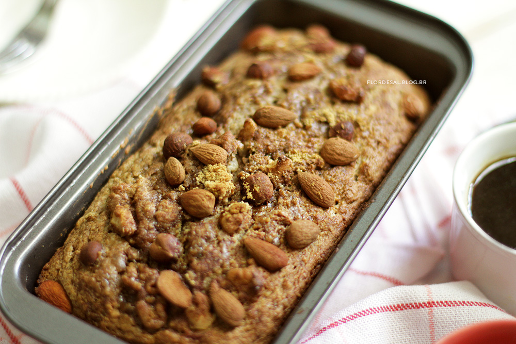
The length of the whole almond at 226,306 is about 2.2 centimetres.
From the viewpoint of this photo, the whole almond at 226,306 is 31.0 centimetres away.
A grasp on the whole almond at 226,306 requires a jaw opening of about 1.1 centimetres.
